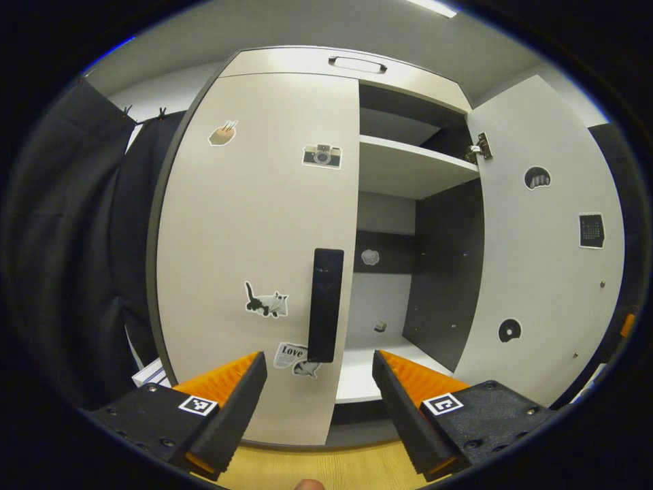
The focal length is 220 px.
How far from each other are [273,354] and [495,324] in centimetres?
31.5

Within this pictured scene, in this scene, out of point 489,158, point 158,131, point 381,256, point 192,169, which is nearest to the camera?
point 192,169

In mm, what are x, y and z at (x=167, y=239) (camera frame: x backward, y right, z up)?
(-218, -196, 8)

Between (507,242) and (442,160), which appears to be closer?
(507,242)

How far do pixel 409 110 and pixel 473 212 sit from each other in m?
0.257

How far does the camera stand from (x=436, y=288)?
0.431 meters

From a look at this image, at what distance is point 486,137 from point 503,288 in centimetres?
27.7

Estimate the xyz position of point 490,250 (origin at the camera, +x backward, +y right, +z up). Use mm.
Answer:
(-268, 253, -9)

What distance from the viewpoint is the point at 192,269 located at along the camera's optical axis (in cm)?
22.3

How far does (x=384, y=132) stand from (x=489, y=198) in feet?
1.038

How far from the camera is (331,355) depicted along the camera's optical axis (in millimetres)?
212

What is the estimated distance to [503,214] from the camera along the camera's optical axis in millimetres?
239

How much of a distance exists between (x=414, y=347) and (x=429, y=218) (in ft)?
1.177

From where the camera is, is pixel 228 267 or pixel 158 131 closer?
pixel 228 267

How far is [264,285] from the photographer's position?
0.235m

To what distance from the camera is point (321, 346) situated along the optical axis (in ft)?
0.694

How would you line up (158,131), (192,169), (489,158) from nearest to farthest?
(192,169), (489,158), (158,131)

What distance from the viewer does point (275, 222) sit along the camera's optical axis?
238mm

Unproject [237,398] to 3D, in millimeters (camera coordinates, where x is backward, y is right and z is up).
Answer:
(-76, -44, -87)

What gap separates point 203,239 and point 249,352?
16.9 cm

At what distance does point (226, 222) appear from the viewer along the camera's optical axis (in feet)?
0.757

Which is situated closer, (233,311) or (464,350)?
(233,311)

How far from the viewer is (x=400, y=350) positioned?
1.441ft
